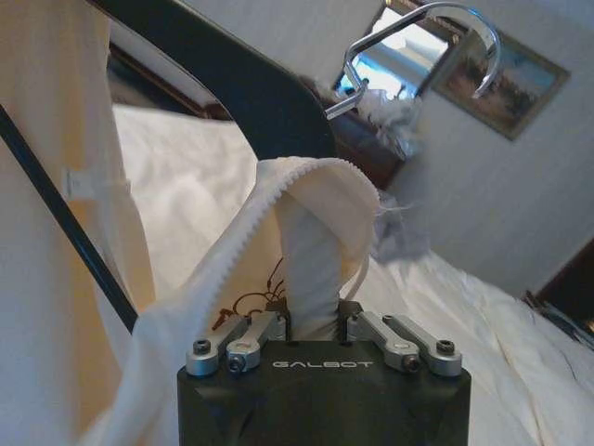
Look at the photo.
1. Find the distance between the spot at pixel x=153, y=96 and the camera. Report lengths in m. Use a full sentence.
From the lens, the spot at pixel x=153, y=96 is about 3.45 m away.
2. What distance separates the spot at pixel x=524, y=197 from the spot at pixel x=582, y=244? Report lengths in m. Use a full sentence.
The segment joining the spot at pixel x=524, y=197 and the spot at pixel x=582, y=244 has a length of 0.59 m.
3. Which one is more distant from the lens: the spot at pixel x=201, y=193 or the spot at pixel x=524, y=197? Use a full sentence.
Of the spot at pixel x=201, y=193 and the spot at pixel x=524, y=197, the more distant from the viewpoint is the spot at pixel x=524, y=197.
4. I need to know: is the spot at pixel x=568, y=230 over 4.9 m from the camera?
no
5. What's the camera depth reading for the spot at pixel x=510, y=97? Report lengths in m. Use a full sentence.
The depth of the spot at pixel x=510, y=97 is 2.94 m.
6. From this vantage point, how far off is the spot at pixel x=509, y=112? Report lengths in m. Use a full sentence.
The z-distance from the camera to the spot at pixel x=509, y=112 is 2.96 m.
